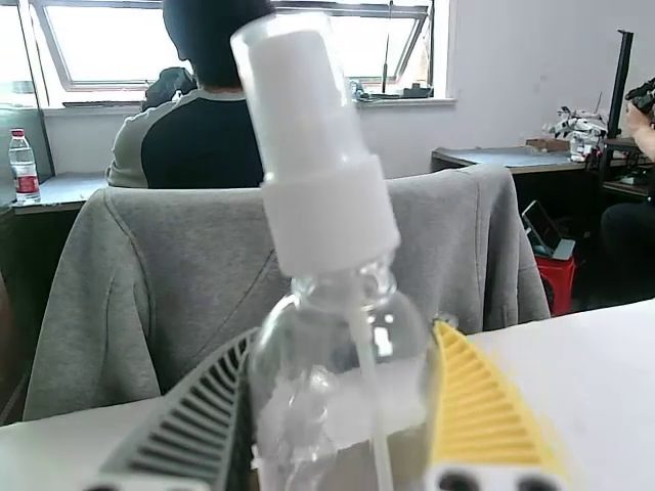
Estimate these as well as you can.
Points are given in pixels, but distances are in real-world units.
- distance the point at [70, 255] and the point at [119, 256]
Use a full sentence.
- Going straight from the point at [70, 255] to the point at [119, 256] covers 0.05 m.
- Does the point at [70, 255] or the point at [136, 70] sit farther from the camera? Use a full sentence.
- Given the point at [70, 255] and the point at [136, 70], the farther one from the lens is the point at [136, 70].
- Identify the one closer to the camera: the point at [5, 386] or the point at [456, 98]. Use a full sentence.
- Weighing the point at [5, 386] against the point at [456, 98] for camera distance, the nearer is the point at [5, 386].
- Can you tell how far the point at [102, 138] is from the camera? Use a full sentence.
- The distance between the lens and the point at [102, 138] is 2.14 m.
